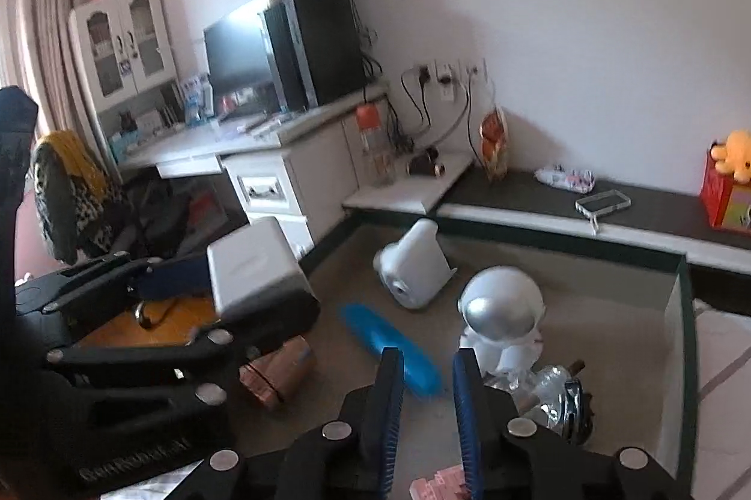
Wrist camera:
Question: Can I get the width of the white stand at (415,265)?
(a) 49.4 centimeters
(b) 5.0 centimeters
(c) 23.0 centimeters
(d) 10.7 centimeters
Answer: b

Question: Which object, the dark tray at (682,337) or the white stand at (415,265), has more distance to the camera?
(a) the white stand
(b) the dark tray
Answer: a

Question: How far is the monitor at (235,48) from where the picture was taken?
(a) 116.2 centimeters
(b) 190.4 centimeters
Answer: a

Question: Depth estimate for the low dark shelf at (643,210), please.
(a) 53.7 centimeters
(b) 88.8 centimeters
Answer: b

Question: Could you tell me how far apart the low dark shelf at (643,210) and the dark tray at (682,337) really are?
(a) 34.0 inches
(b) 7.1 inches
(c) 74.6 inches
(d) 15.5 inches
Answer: a

